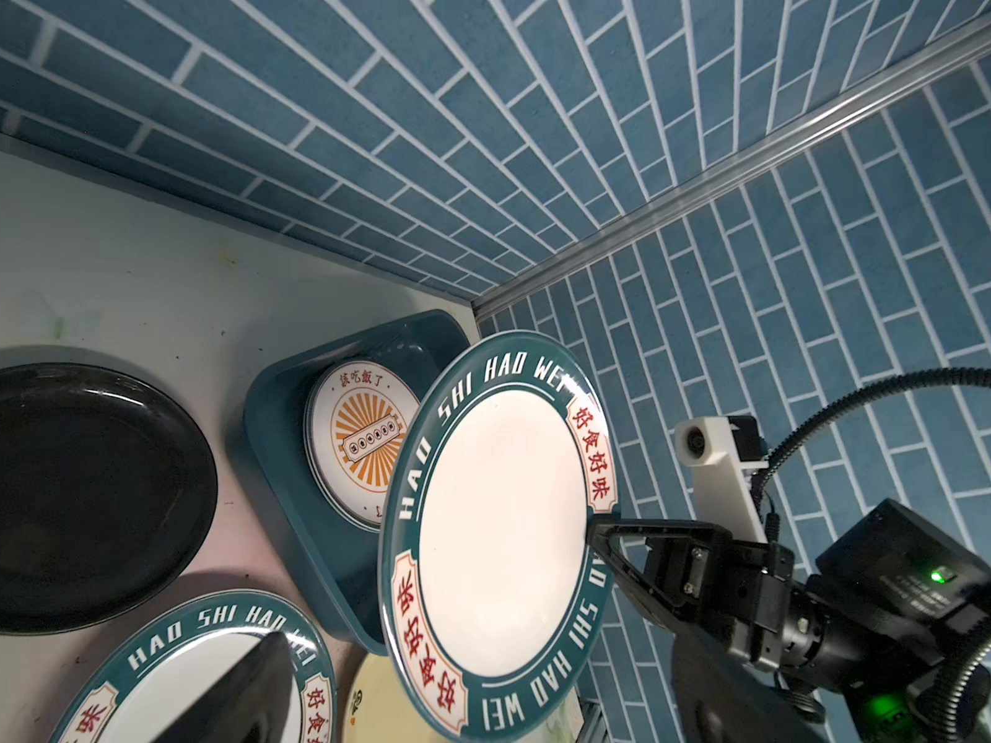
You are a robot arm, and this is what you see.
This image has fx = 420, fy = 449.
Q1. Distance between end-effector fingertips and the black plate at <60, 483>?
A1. 29.8 centimetres.

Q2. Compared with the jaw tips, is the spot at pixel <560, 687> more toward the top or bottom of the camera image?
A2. Bottom.

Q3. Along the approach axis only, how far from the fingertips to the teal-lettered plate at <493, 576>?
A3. 9.1 centimetres.

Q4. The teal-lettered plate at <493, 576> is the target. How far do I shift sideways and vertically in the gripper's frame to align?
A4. Right: 0.9 centimetres, down: 7.9 centimetres.

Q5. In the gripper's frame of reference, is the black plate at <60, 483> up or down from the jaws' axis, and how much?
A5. Down: 6.3 centimetres.

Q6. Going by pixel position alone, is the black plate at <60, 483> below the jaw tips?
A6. No.

